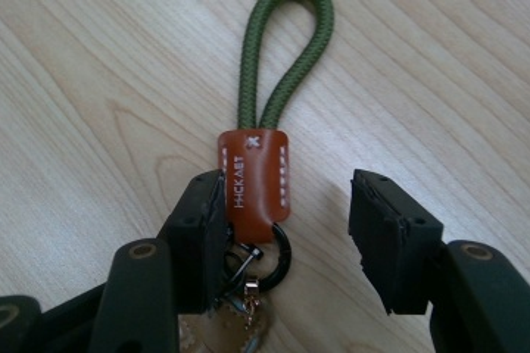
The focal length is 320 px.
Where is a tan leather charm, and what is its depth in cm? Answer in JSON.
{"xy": [252, 149], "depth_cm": 11.1}
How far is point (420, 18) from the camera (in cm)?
12.7
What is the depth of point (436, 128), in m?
0.122
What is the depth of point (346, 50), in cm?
12.7
